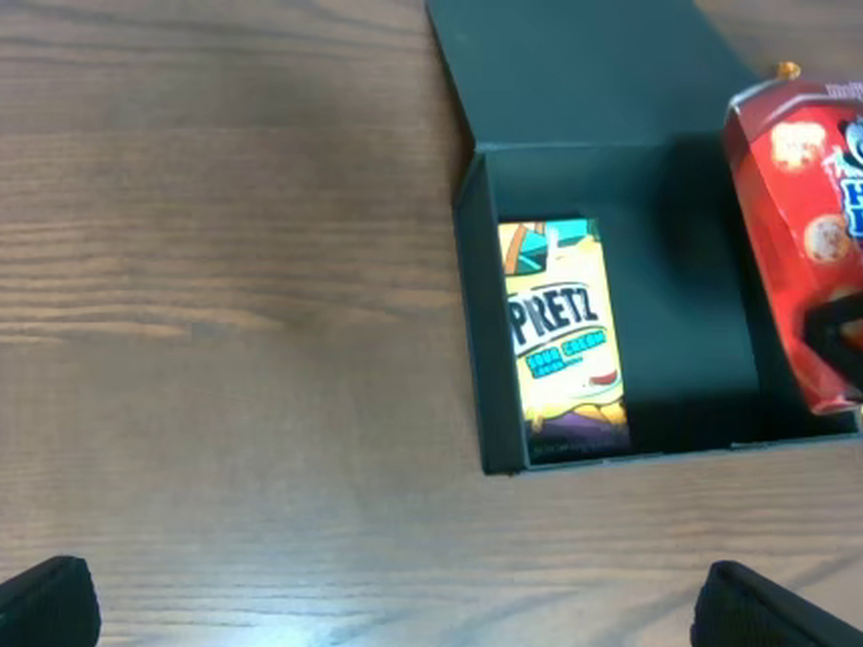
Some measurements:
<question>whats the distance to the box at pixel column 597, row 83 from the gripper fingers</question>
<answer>The box at pixel column 597, row 83 is 0.403 metres away.</answer>
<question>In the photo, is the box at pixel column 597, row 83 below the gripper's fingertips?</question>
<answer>No.</answer>
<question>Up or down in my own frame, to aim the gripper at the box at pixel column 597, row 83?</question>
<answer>Move the gripper up.</answer>
